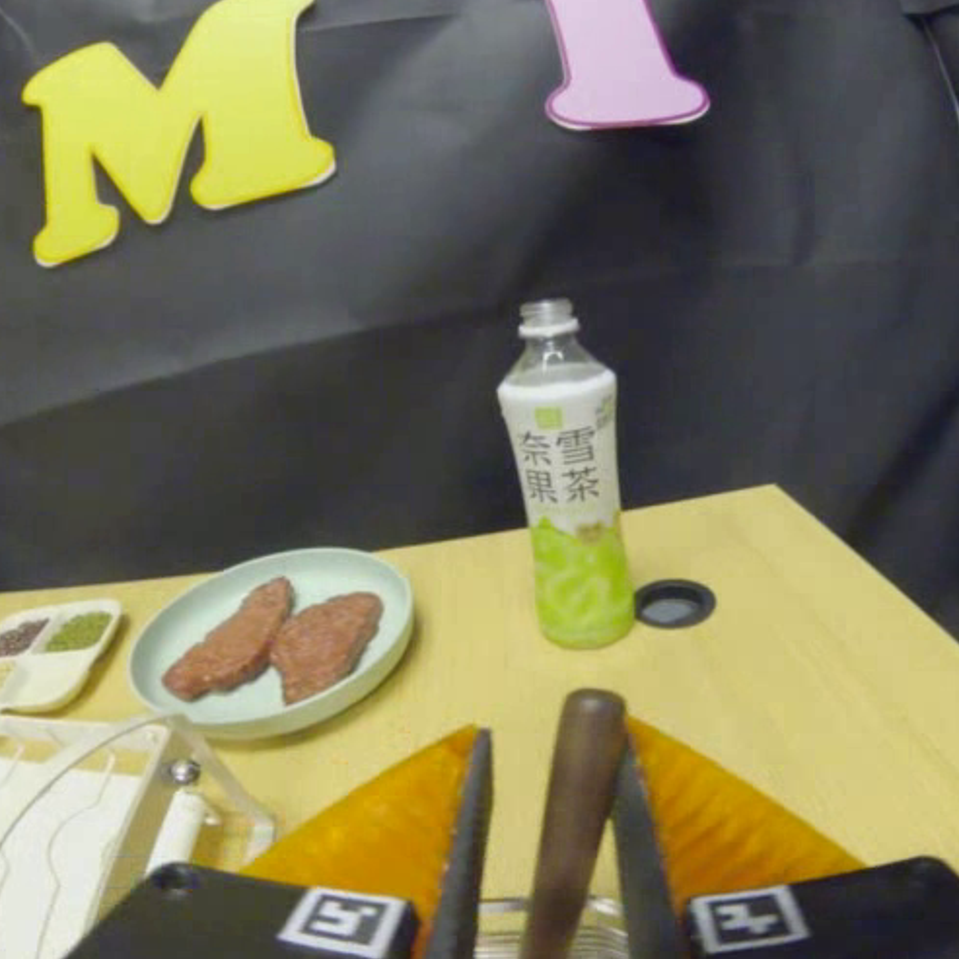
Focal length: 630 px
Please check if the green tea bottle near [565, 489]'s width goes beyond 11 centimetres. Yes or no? No
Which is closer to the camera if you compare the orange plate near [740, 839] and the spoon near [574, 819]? The orange plate is closer.
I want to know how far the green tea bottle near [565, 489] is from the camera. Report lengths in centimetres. The depth is 32 centimetres.
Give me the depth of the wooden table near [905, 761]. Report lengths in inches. Somewhere near 9 inches.
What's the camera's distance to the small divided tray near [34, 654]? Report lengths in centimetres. Depth: 35 centimetres.
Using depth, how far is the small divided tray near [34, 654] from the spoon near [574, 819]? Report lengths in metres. Somewhere around 0.49 metres.
